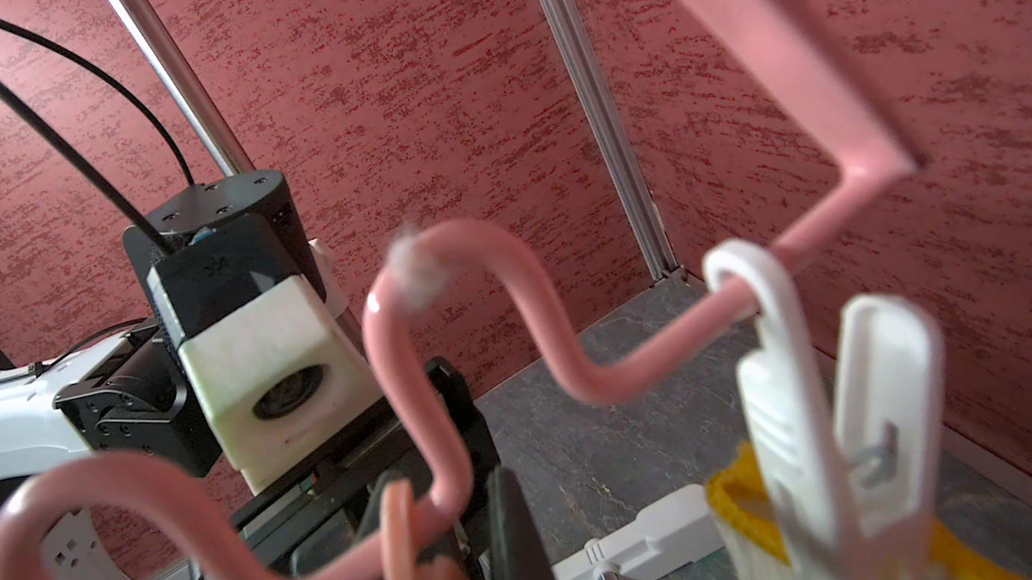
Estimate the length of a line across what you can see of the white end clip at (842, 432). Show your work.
Physical span ≈ 2.9 cm
Opposite edges: (757, 457), (940, 404)
Apparent span = √((940 - 757)² + (457 - 404)²) = 191 px
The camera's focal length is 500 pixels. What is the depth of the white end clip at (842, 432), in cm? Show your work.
Depth = focal length × physical span / apparent span = 500 × 2.9 / 191 = 7.6 cm
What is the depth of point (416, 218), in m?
0.77
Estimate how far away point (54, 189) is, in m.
0.67
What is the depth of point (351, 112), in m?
0.71
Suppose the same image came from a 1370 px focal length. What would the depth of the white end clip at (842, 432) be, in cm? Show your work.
Depth = focal length × physical span / apparent span = 1370 × 2.9 / 191 = 20.8 cm
